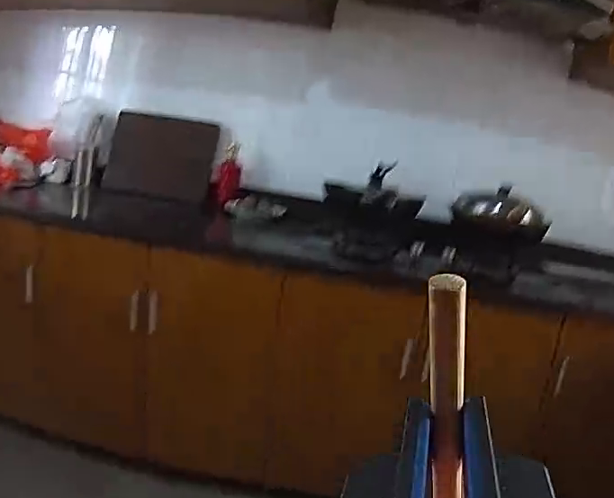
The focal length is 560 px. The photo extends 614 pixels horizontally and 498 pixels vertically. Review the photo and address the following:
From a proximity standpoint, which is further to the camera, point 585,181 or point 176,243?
point 585,181

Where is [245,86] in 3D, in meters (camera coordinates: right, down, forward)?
(-0.240, -0.577, 1.942)

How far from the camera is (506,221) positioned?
151.9cm

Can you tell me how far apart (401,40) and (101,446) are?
167.4 centimetres

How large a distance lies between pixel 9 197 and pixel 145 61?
0.72 metres

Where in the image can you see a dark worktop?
(307, 232)

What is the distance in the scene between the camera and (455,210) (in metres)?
1.61

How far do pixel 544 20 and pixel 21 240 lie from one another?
1737 millimetres

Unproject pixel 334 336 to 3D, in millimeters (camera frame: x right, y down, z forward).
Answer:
(69, 227, 1435)

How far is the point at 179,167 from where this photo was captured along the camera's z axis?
6.331 ft

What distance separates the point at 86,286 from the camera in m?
1.50

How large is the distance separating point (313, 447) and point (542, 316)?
0.73 meters

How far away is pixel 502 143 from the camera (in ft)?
6.06

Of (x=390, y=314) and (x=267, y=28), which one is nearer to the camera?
(x=390, y=314)

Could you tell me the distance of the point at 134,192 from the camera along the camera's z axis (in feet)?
6.38

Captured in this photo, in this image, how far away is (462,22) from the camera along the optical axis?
1.81m

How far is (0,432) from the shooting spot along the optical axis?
1612mm

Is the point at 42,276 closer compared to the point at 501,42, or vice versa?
the point at 42,276
